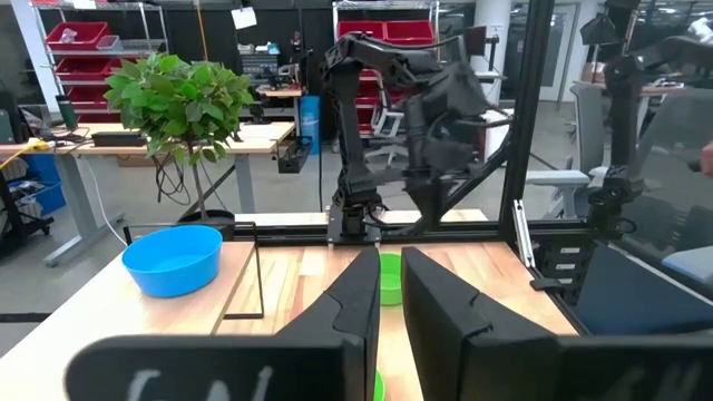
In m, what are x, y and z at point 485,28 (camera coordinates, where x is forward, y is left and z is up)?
(3.700, -1.298, 1.816)

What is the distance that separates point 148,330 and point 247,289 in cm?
31.4

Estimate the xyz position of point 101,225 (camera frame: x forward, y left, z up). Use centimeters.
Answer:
(275.4, 198.5, -16.5)

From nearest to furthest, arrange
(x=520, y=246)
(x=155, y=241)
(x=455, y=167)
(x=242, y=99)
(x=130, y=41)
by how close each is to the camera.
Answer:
(x=155, y=241)
(x=455, y=167)
(x=242, y=99)
(x=520, y=246)
(x=130, y=41)

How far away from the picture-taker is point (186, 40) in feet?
15.420

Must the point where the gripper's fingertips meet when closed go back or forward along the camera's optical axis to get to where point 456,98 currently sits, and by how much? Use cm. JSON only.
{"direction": "forward", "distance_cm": 40.2}

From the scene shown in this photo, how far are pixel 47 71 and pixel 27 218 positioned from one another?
3006mm

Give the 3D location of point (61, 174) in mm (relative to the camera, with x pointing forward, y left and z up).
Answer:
(2433, 2030, 204)

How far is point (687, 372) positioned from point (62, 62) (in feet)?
20.103

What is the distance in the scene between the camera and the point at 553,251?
2.835 ft

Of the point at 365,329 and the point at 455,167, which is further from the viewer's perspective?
the point at 455,167

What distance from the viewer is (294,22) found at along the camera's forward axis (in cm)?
484.1

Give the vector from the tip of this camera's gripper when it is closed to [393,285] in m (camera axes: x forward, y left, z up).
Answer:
(0.592, -0.057, -0.139)

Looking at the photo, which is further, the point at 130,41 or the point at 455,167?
the point at 130,41

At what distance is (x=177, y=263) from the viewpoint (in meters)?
0.502

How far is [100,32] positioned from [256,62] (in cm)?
189.9

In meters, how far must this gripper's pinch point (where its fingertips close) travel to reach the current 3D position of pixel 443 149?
0.453

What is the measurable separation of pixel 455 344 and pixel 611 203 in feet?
3.134

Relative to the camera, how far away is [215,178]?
3395 millimetres

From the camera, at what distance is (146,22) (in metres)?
4.512

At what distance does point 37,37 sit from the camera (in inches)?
175.93

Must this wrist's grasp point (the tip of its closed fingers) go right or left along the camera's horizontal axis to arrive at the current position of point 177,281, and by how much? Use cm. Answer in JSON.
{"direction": "left", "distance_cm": 22.4}

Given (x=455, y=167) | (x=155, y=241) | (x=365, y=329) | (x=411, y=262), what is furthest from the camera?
(x=455, y=167)

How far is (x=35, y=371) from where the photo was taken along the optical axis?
0.339 metres

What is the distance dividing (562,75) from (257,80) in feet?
12.927

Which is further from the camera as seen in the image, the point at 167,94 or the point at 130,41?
the point at 130,41

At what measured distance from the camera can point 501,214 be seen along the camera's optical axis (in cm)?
85.0
